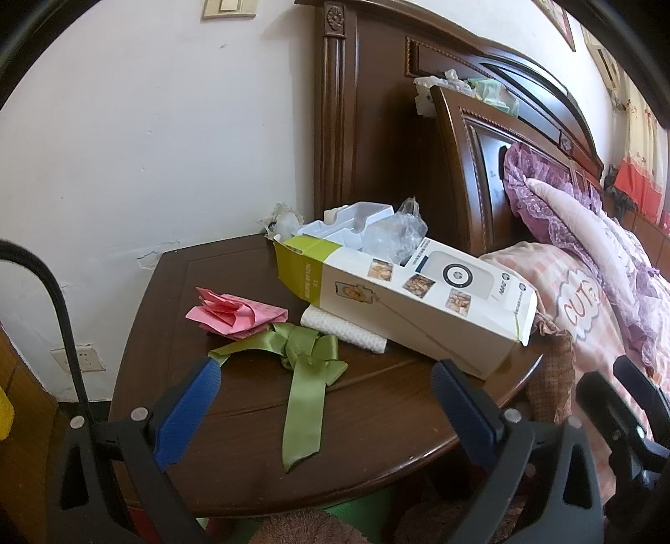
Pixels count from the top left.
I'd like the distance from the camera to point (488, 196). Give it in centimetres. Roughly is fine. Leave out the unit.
35

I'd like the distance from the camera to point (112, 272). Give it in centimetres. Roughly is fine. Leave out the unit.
36

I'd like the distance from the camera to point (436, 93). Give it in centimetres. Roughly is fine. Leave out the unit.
30

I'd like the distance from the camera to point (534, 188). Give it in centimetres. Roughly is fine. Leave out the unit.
35

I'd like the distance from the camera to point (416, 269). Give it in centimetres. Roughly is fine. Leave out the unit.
26

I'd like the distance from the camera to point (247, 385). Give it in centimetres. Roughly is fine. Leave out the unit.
19

